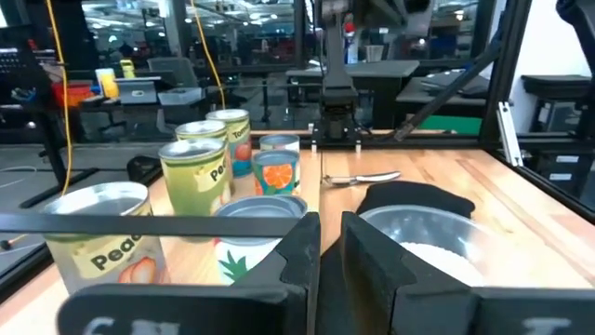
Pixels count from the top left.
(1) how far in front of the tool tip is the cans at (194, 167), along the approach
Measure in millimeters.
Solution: Approx. 186 mm.
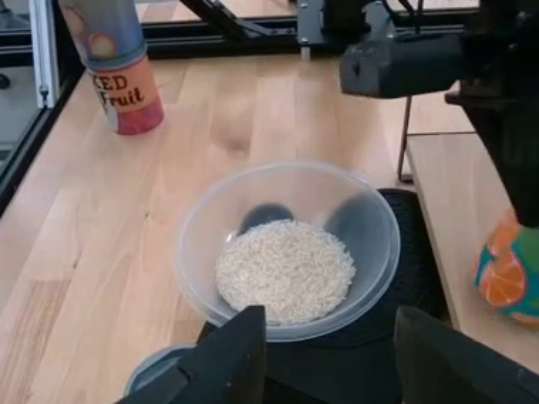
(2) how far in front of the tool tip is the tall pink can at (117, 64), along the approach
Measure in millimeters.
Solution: Approx. 398 mm.
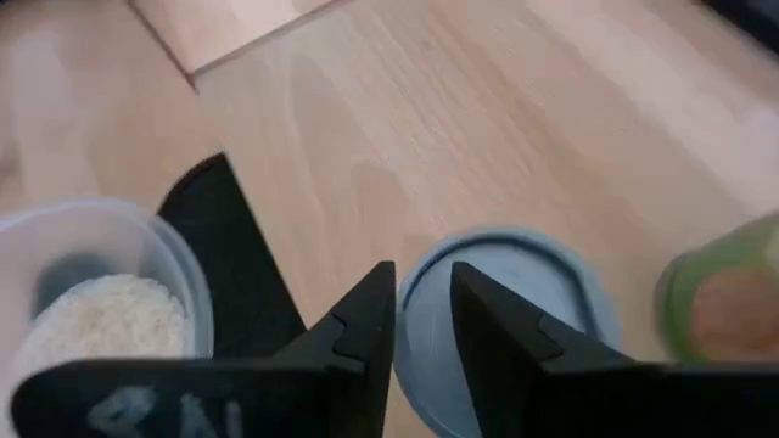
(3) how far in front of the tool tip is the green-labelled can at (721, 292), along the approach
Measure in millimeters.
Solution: Approx. 15 mm.
